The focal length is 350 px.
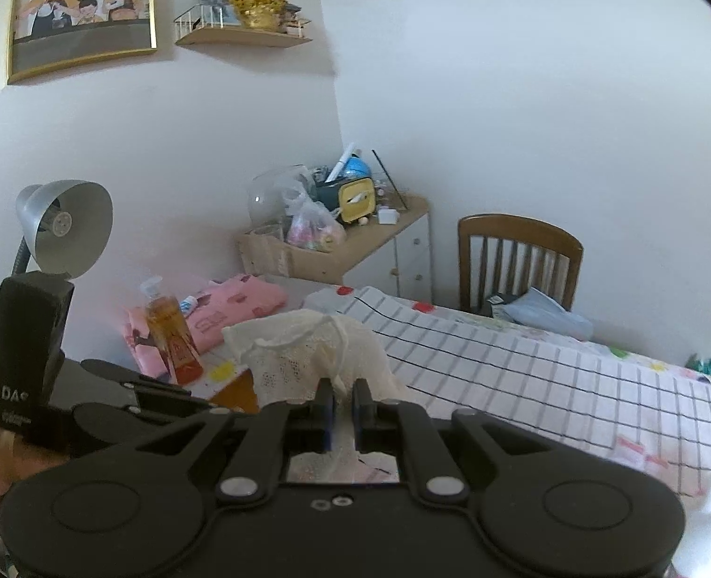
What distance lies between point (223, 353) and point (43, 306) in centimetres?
51.6

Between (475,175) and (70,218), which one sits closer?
(70,218)

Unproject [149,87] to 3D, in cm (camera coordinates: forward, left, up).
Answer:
(63.7, 49.5, 50.1)

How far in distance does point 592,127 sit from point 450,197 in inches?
22.81

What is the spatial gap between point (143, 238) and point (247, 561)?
0.859 m

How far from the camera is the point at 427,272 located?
129.8cm

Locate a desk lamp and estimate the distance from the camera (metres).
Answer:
[65,224], 0.347 metres

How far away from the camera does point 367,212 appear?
1.147 meters

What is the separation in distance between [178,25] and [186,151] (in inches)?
14.36

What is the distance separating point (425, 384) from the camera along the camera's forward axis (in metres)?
0.485

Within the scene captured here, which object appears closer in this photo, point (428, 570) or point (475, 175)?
point (428, 570)

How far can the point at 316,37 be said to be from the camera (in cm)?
107.4

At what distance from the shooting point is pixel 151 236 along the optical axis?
0.739m

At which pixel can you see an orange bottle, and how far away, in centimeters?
[171,337], 50.1 centimeters

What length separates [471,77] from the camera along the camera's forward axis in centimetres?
95.6

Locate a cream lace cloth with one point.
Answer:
[304,356]

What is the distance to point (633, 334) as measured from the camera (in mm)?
979

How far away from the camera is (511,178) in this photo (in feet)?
3.436

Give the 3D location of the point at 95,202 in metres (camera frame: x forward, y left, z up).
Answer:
(0.366, 0.348, 0.123)

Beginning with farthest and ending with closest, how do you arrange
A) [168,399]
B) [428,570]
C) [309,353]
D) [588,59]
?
[588,59] > [168,399] > [309,353] > [428,570]
